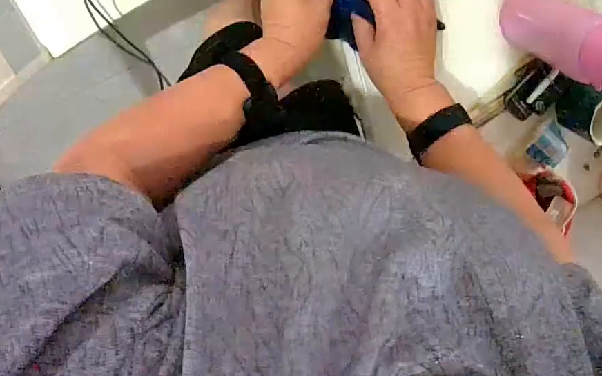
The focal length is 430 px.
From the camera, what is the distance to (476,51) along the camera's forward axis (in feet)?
1.58

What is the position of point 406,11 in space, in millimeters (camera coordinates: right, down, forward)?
(103, -173, 384)

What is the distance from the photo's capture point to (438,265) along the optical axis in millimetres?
211

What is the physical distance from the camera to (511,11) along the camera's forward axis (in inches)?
17.01

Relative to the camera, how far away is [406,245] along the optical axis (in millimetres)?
213

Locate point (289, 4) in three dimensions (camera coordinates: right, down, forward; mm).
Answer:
(-13, -177, 387)

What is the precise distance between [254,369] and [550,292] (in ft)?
0.57

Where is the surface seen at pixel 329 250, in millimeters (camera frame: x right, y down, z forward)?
(13, 30, 202)

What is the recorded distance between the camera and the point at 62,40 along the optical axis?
28.25 inches

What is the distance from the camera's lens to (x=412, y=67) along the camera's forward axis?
402 mm

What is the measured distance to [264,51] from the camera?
15.09 inches

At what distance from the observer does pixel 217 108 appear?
1.139ft

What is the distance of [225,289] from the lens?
18.9cm
